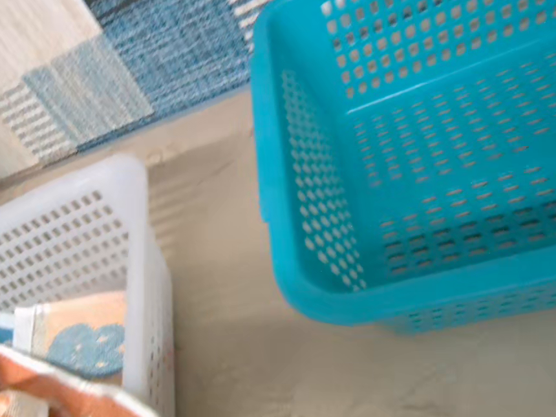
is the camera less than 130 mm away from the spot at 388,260 No.
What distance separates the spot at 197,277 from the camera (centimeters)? Roughly 36.2 cm.
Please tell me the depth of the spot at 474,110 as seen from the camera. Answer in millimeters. Roughly 356 mm.
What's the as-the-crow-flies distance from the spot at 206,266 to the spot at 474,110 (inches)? Roughly 9.1 in.
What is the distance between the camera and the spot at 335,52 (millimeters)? Roughly 369 mm.
